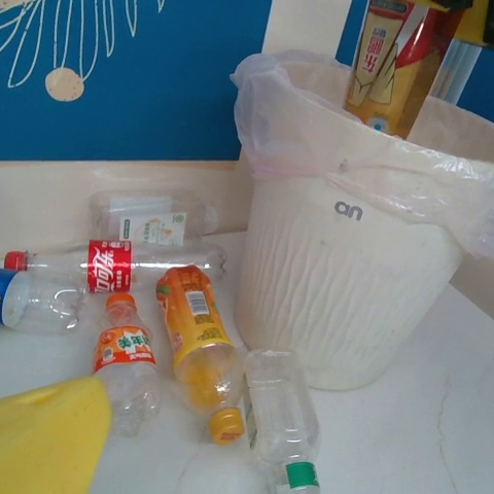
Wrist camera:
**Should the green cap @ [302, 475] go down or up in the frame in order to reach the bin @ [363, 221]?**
up

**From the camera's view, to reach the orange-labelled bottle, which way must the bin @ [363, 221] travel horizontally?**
left

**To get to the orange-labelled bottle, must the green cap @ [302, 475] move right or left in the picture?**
left

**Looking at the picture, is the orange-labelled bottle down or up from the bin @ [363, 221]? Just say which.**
down

